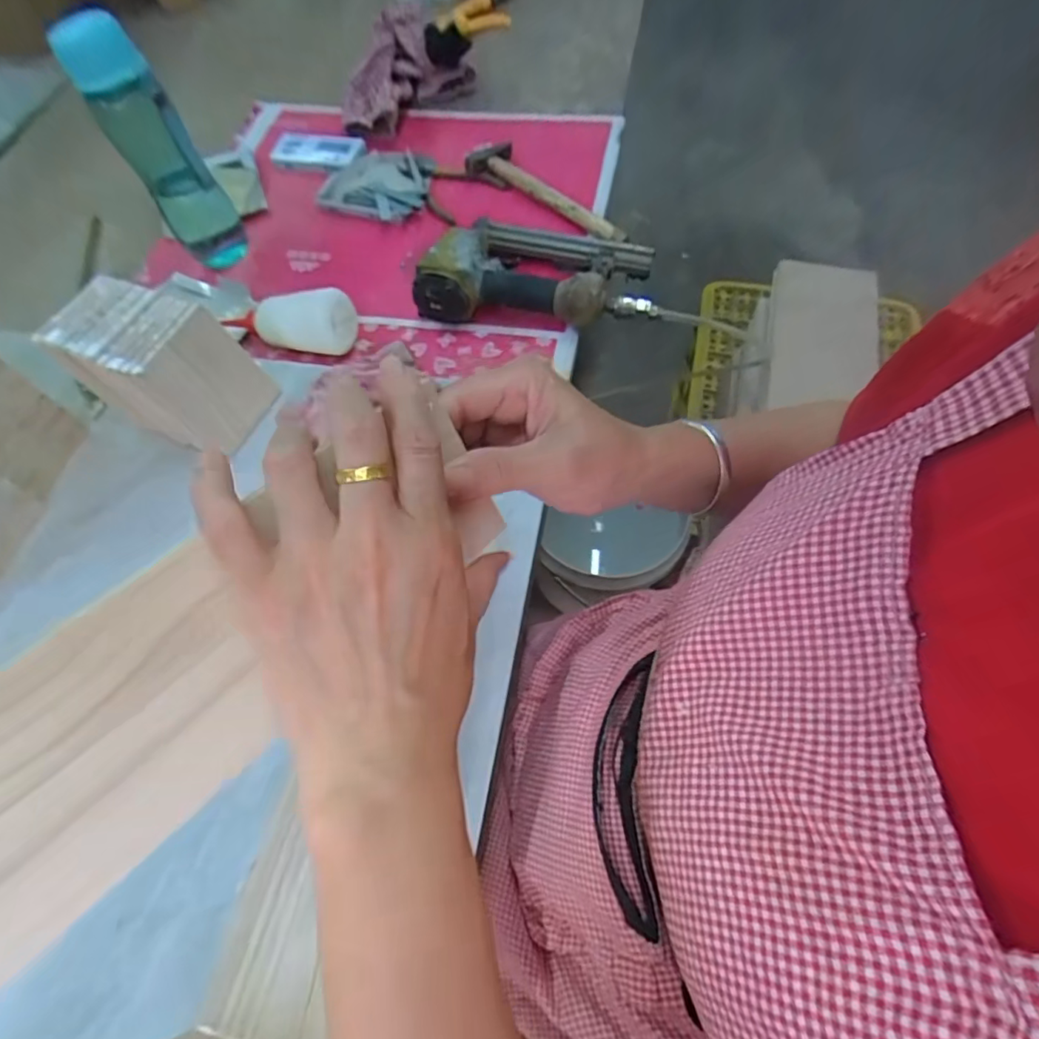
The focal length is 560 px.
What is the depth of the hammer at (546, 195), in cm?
69.7
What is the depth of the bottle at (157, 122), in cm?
61.5
